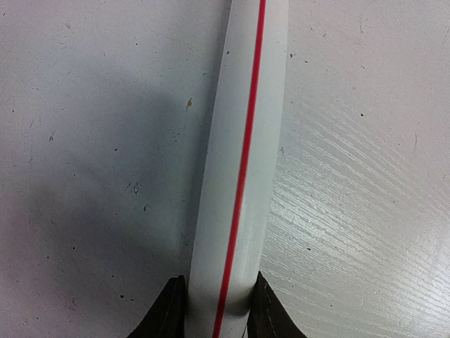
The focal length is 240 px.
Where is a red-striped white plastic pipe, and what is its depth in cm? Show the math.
Position in the image: (242, 147)
Opposite edges: (205, 164), (273, 174)
Apparent span = √((273 - 205)² + (174 - 164)²) = 69 px
Real span ≈ 2.7 cm
Depth = focal length · real span / apparent span = 240 · 2.7 / 69 = 9.4 cm
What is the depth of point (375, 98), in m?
0.097
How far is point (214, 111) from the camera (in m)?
0.095
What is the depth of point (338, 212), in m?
0.095
